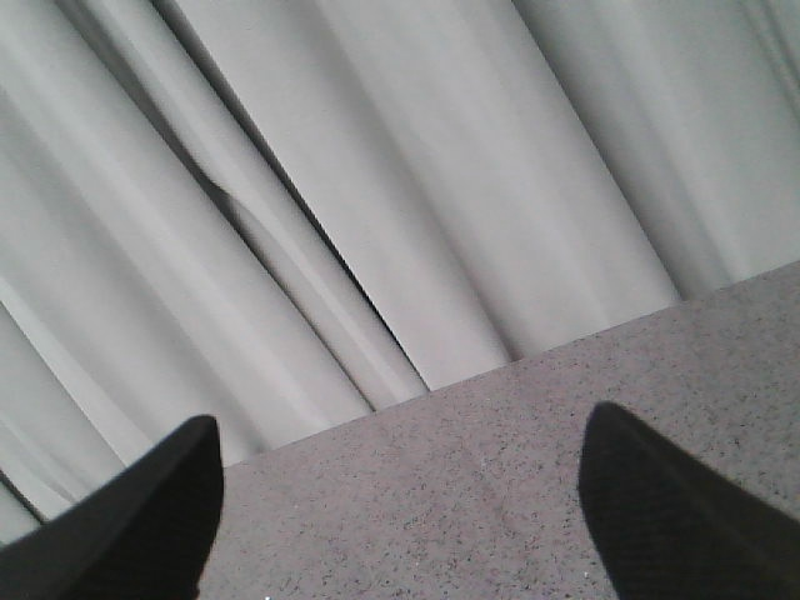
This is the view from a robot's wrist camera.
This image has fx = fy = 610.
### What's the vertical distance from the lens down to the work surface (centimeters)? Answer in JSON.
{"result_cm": 28.9}

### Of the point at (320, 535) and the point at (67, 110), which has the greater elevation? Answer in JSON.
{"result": "point at (67, 110)"}

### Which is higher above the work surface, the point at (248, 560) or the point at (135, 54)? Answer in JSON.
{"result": "point at (135, 54)"}

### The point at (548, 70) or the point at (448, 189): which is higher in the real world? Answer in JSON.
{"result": "point at (548, 70)"}

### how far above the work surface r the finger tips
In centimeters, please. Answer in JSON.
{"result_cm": 23.0}

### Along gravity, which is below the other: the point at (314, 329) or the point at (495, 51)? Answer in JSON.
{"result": "point at (314, 329)"}

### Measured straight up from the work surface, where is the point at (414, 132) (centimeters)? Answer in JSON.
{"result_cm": 24.3}

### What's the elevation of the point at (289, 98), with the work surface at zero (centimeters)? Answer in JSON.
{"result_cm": 32.5}

